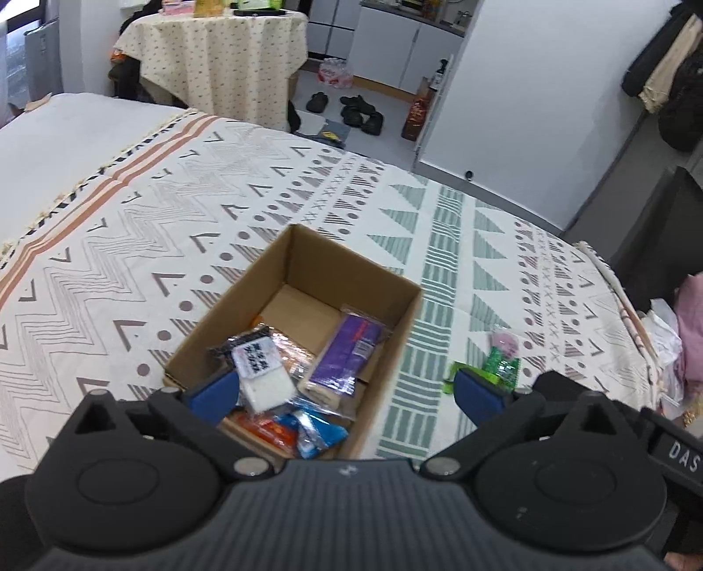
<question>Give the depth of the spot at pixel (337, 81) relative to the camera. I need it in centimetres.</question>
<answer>~219.4 centimetres.</answer>
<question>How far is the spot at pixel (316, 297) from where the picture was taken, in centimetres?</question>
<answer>~39.3 centimetres.</answer>
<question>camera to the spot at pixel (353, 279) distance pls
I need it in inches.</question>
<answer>~13.7 inches.</answer>
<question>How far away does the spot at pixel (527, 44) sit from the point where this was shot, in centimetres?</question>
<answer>~95.0 centimetres.</answer>
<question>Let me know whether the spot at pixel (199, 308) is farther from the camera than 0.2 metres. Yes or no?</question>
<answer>Yes.</answer>
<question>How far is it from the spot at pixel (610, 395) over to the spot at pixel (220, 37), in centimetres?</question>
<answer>~116.2 centimetres.</answer>
